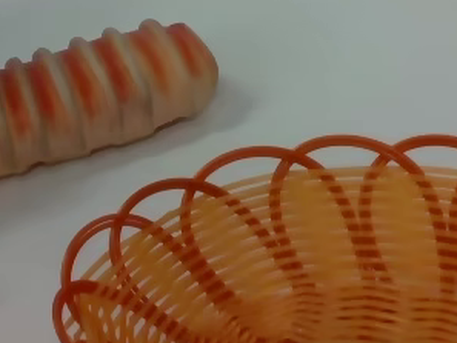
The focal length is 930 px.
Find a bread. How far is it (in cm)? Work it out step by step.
Location: (63, 102)
Edges: (42, 50), (75, 159)
Apparent size = sqrt((75 - 42)^2 + (159 - 50)^2) = 114 px
True size ≈ 5.3 cm
Depth = focal length * true size / apparent size = 930 * 5.3 / 114 = 43.2 cm
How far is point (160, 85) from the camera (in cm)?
42.6
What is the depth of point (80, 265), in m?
0.360
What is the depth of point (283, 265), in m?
0.321
